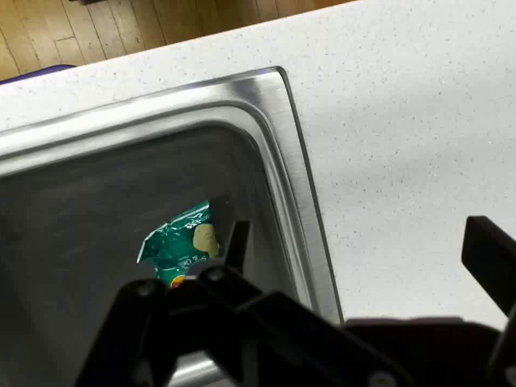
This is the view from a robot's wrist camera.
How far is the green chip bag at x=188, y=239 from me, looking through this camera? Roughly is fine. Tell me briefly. The z-distance from the camera to the green chip bag at x=188, y=239 is 53 centimetres.
